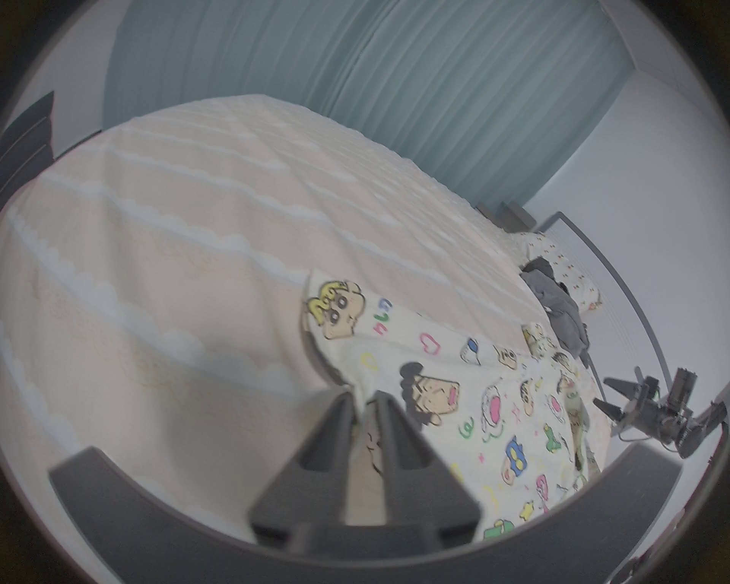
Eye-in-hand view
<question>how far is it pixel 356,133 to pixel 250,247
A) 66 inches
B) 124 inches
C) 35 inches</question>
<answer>C</answer>
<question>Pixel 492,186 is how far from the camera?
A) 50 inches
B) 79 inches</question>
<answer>A</answer>
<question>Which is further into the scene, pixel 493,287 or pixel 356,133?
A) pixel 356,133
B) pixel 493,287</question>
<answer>A</answer>
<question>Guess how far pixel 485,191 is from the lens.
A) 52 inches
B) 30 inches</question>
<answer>A</answer>
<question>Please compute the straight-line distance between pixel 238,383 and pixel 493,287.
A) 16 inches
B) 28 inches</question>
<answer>A</answer>
